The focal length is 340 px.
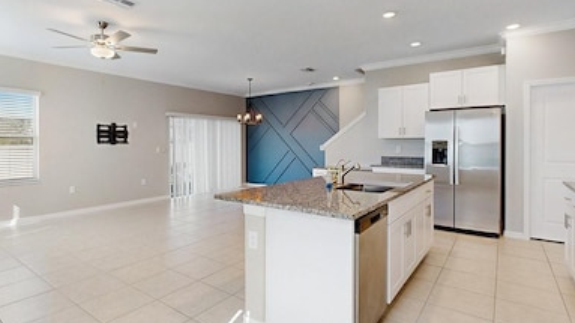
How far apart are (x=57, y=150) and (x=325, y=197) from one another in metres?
5.27

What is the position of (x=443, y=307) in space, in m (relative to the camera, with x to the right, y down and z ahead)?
(1.20, 1.12, 2.87)

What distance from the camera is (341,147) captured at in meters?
6.84

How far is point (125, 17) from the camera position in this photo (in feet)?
11.6

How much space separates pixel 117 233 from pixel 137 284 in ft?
6.30

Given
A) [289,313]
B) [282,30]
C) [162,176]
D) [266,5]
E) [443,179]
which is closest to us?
[289,313]

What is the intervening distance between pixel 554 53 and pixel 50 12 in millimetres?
5981

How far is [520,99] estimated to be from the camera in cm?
457

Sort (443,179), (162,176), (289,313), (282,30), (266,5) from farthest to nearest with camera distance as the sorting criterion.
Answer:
(162,176) > (443,179) > (282,30) > (266,5) > (289,313)

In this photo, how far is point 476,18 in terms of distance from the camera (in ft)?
13.0

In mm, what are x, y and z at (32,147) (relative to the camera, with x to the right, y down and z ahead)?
(-4250, -239, 5223)

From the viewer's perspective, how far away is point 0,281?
9.97 ft

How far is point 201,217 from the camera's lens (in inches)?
230

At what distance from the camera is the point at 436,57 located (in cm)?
560

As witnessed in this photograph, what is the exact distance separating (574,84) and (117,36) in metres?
5.49

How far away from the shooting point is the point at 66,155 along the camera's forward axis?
563cm

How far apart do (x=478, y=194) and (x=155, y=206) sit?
18.3 feet

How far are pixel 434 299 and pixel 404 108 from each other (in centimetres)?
351

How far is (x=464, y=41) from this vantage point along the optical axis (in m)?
4.87

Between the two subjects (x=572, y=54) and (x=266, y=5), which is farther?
(x=572, y=54)

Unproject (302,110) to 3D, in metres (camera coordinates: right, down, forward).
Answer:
(0.33, -1.37, 8.68)

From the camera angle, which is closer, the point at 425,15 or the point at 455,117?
the point at 425,15

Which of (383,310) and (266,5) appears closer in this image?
(383,310)
